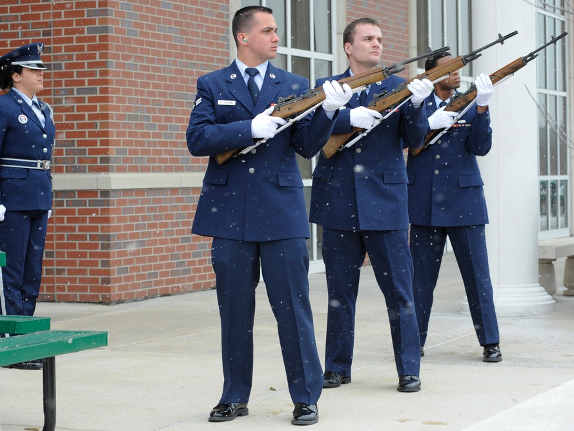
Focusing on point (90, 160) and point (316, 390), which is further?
point (90, 160)

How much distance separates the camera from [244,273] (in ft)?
24.4

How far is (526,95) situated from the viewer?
13530 millimetres

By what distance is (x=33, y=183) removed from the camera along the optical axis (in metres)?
10.1

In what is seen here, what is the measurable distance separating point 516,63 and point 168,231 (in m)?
6.16

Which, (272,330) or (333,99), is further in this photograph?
(272,330)

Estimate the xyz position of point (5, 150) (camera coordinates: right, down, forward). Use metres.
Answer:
(-1.80, -0.41, 10.15)

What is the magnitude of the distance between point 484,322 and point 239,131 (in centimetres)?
325

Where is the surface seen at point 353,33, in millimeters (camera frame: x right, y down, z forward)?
(361, -984, 8598)

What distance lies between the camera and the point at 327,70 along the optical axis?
19.9 meters

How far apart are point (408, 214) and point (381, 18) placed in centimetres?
1255

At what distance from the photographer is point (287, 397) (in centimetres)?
830

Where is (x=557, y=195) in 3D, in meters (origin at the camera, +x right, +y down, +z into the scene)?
(5.12, -0.38, 29.97)

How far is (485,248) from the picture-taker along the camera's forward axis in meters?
10.2

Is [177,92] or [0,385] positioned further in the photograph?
[177,92]

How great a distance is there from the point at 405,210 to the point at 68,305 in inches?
257

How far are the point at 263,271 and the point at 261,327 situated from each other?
5.01 m

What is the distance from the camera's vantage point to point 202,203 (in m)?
7.61

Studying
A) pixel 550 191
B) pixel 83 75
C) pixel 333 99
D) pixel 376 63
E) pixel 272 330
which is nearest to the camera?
pixel 333 99

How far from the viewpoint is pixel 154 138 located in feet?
50.3

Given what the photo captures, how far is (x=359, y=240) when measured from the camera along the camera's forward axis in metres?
8.80

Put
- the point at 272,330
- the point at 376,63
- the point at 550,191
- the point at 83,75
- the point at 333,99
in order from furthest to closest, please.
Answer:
the point at 550,191 → the point at 83,75 → the point at 272,330 → the point at 376,63 → the point at 333,99

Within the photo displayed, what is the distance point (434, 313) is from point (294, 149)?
619cm
